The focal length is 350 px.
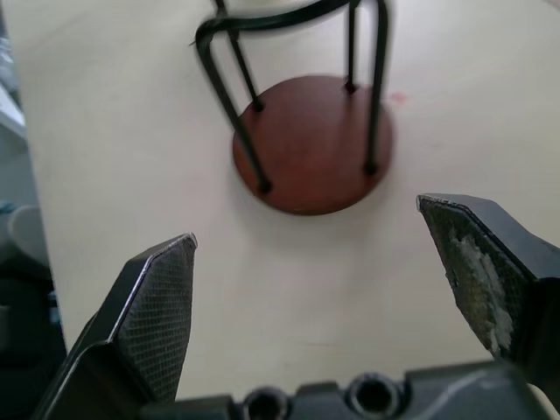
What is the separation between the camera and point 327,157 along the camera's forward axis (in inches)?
8.24

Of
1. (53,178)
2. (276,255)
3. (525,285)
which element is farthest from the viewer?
(53,178)

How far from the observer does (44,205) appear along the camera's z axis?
23.0 centimetres

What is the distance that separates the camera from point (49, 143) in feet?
0.830

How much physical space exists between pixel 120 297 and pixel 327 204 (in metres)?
0.146

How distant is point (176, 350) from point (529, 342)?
7.1cm

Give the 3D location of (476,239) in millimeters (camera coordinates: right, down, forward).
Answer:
(42, 6, 72)

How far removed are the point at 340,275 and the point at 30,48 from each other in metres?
0.329

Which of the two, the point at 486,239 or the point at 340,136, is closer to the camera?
the point at 486,239

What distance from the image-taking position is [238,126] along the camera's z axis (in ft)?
0.537

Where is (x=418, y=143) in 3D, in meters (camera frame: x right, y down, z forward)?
(0.090, -0.042, 0.216)

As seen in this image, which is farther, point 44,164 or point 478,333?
point 44,164

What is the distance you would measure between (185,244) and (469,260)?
7.1 centimetres

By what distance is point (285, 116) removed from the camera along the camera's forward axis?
0.752 ft

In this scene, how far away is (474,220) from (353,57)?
0.160 m

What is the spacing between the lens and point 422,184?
202 mm

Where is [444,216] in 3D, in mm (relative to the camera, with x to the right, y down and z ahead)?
(43, 2, 87)

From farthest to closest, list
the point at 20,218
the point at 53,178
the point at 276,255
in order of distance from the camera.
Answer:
the point at 20,218, the point at 53,178, the point at 276,255

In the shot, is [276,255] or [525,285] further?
[276,255]

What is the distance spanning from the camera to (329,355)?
0.165 meters

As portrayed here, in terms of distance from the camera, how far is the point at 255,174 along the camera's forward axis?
0.640 feet

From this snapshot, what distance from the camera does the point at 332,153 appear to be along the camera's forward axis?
210 mm

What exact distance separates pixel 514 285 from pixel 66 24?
387 millimetres
